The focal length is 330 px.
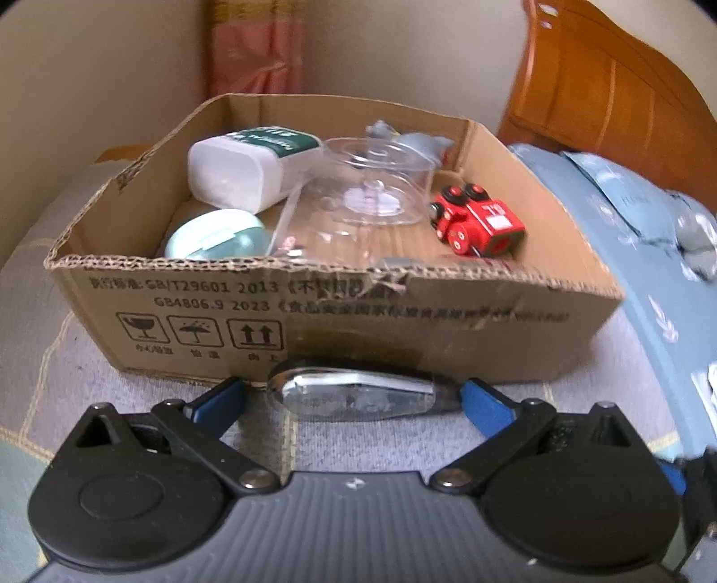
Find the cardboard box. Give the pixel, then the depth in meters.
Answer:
(403, 314), 0.114 meters

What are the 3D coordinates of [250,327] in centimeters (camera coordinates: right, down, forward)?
(-3.7, 0.9, 11.5)

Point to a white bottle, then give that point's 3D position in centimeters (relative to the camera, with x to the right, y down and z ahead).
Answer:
(241,173), at (-6.6, -7.5, 17.9)

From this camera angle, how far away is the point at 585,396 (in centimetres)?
17.0

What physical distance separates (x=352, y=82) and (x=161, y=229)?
1.011 meters

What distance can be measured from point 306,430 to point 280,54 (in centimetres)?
81.8

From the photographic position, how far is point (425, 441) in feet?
0.475

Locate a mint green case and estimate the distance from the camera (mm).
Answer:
[215,236], 159 mm

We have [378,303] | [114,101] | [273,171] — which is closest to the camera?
[378,303]

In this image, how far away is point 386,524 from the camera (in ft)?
0.156

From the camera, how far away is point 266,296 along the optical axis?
104 mm

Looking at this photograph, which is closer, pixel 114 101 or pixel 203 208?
pixel 203 208

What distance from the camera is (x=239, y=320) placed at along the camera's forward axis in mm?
112

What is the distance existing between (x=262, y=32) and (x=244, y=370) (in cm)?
78.3

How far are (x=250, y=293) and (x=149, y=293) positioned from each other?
1.46 inches

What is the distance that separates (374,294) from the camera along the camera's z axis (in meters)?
0.106

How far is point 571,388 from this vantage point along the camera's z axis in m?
0.174

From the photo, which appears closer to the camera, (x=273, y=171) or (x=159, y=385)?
(x=159, y=385)

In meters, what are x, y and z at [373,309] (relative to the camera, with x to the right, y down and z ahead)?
(0.006, 0.003, 0.111)

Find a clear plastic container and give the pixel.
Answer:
(371, 188)

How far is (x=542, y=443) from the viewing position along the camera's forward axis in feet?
0.268

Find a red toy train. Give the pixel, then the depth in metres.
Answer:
(477, 223), 0.195 metres
